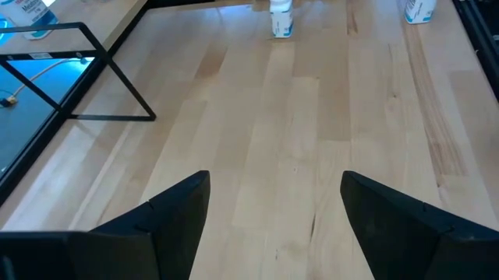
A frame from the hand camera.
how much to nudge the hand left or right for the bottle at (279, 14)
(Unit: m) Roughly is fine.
right by 0.04 metres
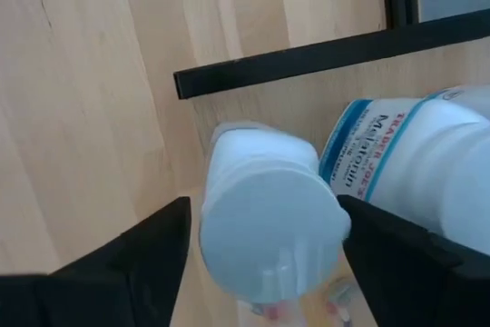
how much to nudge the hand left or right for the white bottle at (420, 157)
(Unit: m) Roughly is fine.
right by 0.05 metres
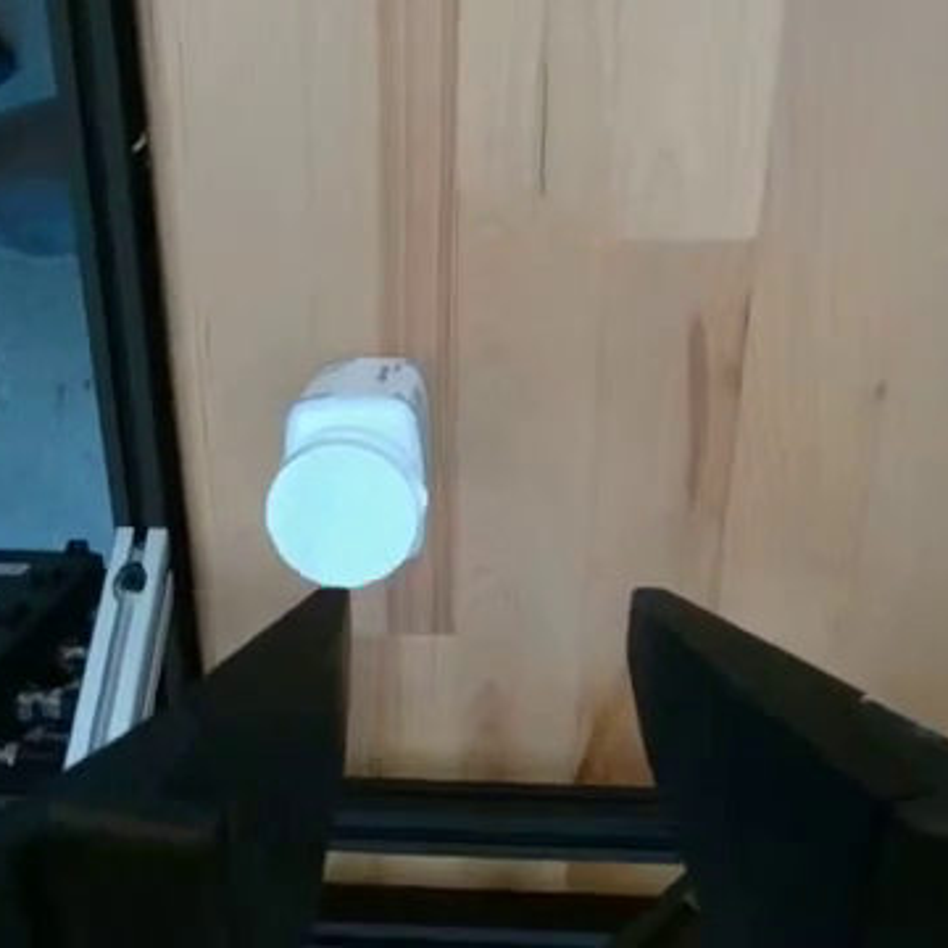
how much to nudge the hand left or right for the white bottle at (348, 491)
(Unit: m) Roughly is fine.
left by 0.03 metres
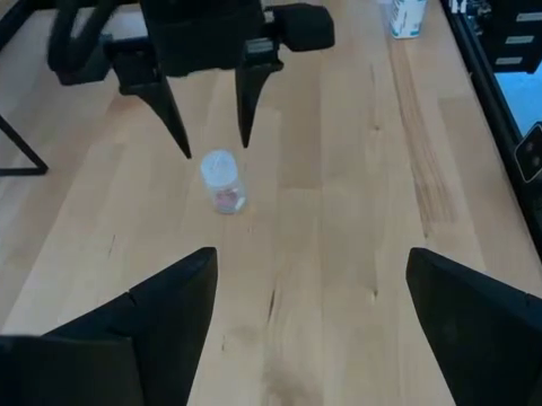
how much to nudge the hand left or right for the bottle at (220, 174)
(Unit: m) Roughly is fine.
left by 0.06 metres
